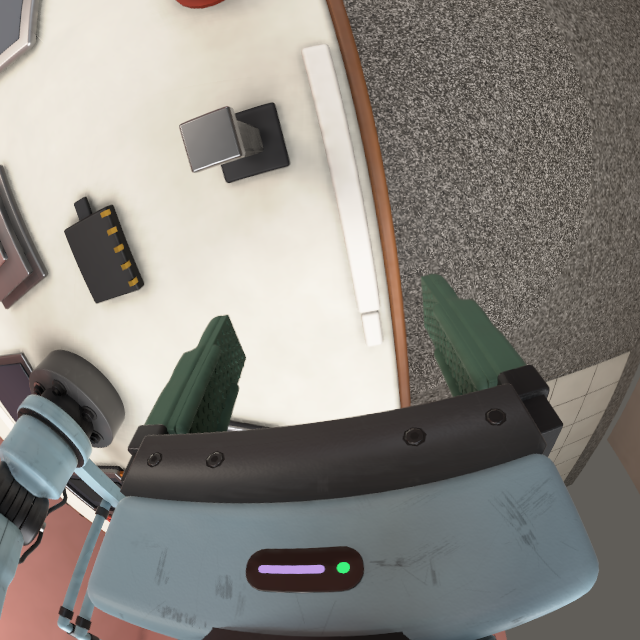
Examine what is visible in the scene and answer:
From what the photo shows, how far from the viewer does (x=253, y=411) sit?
1.221ft

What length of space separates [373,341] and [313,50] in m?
0.267

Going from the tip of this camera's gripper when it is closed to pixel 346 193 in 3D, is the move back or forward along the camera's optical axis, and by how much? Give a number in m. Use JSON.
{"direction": "forward", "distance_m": 0.082}

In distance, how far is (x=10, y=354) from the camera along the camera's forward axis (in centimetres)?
33.8

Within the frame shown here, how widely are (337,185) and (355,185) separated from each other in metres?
0.014

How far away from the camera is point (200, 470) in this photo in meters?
0.060

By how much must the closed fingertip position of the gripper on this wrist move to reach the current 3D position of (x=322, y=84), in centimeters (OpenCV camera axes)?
(-0.2, -17.8, 3.7)

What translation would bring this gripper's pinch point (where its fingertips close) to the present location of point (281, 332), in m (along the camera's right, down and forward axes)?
(-0.042, 0.013, 0.159)

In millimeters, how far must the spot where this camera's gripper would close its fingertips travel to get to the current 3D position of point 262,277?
146

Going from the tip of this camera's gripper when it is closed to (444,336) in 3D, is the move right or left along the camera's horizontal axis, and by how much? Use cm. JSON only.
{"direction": "right", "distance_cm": 4.5}

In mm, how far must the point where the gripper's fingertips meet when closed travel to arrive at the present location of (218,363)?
56

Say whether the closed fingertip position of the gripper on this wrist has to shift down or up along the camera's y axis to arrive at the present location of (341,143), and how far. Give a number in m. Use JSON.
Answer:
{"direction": "up", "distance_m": 0.136}

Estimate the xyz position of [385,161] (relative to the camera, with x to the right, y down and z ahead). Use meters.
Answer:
(0.203, -0.490, 0.872)

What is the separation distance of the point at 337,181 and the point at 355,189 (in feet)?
0.052

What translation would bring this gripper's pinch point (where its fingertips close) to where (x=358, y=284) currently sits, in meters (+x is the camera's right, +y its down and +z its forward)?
(0.030, -0.031, 0.123)

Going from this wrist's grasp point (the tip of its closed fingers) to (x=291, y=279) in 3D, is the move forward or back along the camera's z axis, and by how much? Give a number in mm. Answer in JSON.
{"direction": "forward", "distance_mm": 130}

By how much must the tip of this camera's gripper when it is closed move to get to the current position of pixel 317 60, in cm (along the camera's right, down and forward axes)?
(-0.6, -19.6, 2.7)

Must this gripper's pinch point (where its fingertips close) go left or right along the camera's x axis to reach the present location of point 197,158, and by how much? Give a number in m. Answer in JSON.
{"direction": "left", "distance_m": 0.068}

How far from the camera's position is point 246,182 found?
0.238m

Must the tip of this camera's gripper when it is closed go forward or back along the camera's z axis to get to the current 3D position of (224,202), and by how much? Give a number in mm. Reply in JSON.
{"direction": "forward", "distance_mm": 93}
